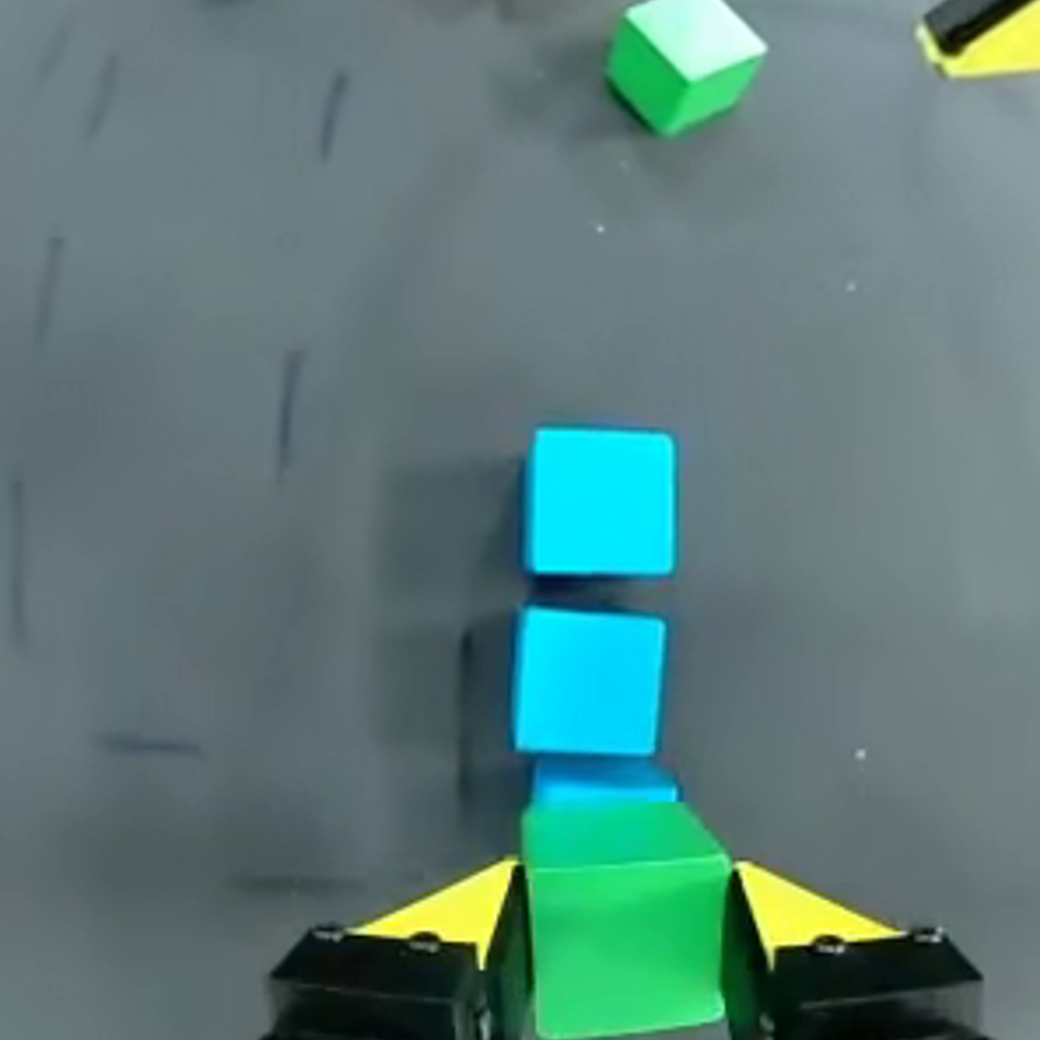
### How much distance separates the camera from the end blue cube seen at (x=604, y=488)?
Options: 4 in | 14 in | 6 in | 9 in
6 in

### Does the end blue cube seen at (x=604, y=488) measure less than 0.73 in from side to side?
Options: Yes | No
No

